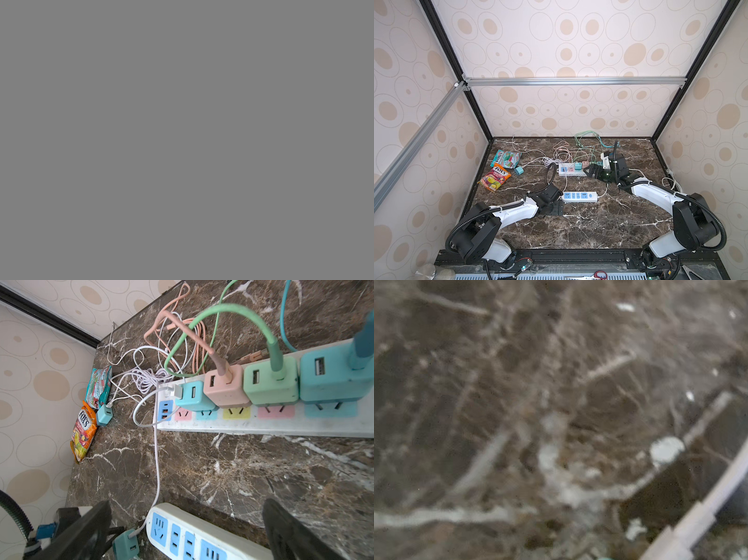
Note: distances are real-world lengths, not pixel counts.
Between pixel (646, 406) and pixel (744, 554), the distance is 0.051 metres.
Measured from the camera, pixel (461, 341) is 0.103 metres away.
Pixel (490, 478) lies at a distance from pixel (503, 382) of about 0.024 metres.
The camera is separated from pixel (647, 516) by 0.096 metres.
